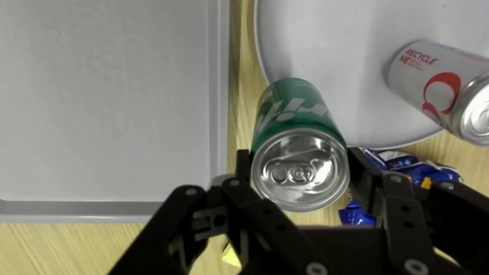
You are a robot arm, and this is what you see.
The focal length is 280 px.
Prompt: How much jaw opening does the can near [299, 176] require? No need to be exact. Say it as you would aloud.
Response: Five centimetres.

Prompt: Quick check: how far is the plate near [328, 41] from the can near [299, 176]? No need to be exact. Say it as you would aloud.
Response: Sixteen centimetres.

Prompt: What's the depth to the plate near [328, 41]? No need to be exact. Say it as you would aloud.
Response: Twenty-six centimetres.

